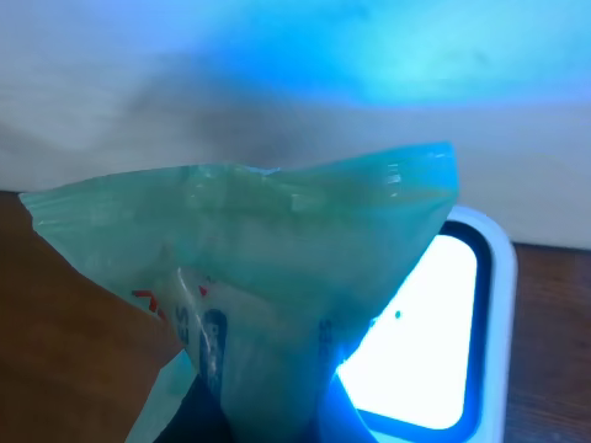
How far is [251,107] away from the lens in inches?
7.98

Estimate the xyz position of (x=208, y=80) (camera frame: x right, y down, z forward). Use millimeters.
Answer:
(-43, -69, 193)

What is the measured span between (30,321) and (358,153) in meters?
0.305

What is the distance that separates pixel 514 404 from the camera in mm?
208

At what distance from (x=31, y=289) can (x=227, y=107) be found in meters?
0.267

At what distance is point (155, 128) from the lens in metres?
0.239

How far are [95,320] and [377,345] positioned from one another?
0.771ft

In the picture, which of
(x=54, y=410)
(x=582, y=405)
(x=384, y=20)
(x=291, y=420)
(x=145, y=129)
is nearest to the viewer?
(x=291, y=420)

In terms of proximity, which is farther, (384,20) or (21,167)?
(21,167)

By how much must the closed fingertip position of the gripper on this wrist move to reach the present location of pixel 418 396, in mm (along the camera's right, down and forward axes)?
(55, 34, 65)

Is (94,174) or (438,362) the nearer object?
(438,362)

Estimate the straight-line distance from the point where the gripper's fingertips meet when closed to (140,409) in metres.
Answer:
0.211

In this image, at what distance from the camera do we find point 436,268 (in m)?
0.168

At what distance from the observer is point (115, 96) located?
8.72 inches

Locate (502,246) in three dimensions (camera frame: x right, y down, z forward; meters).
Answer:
(0.082, 0.010, 0.165)

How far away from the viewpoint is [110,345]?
0.288 meters

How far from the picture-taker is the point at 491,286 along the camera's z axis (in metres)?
0.160

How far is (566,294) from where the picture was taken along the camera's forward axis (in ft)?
0.745

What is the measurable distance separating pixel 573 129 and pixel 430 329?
0.324 ft

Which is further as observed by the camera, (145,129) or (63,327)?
(63,327)

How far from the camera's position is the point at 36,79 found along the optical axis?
22.4 cm

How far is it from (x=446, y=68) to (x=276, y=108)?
3.15 inches

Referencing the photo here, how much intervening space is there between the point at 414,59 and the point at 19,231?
0.401m

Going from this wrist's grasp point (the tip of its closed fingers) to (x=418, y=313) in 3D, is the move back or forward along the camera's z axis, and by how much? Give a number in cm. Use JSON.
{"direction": "forward", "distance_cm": 7.2}

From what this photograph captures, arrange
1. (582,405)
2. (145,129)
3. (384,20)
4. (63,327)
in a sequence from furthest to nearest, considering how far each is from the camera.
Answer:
(63,327)
(145,129)
(582,405)
(384,20)

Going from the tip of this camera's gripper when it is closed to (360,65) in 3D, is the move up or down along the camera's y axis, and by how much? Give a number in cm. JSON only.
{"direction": "up", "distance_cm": 9.8}

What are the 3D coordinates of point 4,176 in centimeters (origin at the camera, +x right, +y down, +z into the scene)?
(-29.7, -4.6, 38.4)
